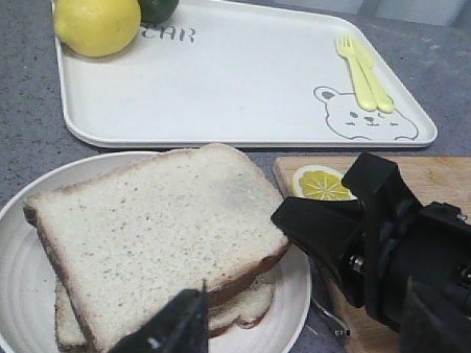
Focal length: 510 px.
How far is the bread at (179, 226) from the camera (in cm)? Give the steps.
Physical size ≈ 14.1 cm
Edge pixels: (59, 278), (273, 186)
Size in pixels = √((273 - 59)² + (278 - 186)²) = 233 px
Distance from the camera = focal length · physical size / size in pixels = 510 · 14.1 / 233 = 30.9 cm
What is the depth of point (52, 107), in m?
0.428
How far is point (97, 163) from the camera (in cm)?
36.4
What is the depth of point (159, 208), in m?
0.316
